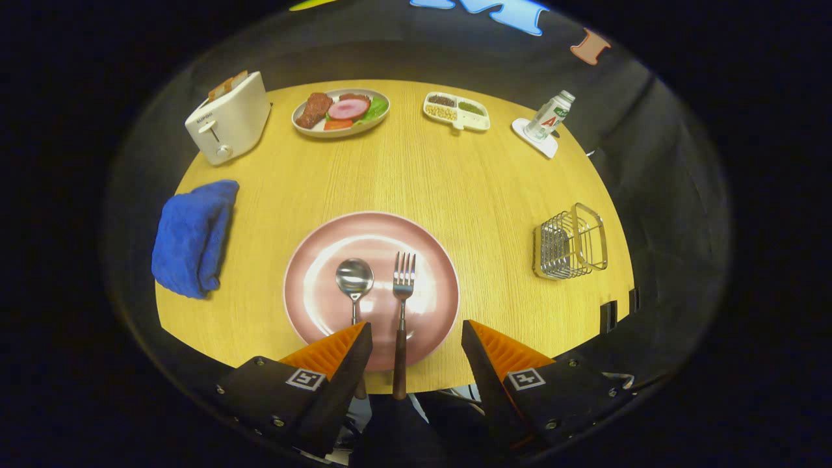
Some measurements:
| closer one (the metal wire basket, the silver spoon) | the silver spoon |
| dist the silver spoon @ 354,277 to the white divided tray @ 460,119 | 42.1 centimeters |
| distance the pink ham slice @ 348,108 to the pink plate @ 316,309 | 39.3 centimeters |
